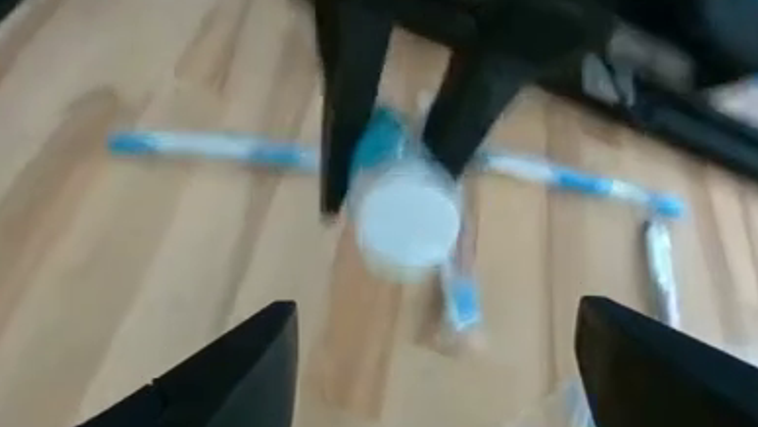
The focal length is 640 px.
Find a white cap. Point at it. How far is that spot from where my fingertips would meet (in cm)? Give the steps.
Where the fingertips would meet: at (452, 332), depth ≈ 10.9 cm
White cap: at (408, 216), depth ≈ 13.2 cm
Forward = object depth − fingertip depth = 13.2 − 10.9 = 2.3 cm
Right of the fingertips ≈ -0.7 cm
Down from the fingertips ≈ -2.0 cm
Distance = √(forward² + right² + down²) = √(2.3² + (-0.7)² + (-2.0)²) = 3.1 cm
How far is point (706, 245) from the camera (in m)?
0.505
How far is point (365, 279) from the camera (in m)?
0.365
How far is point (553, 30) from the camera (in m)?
0.170
